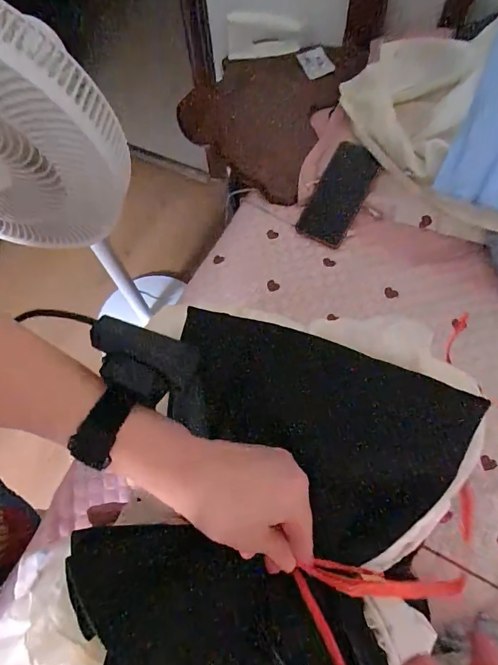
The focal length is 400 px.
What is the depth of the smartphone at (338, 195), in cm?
63.5
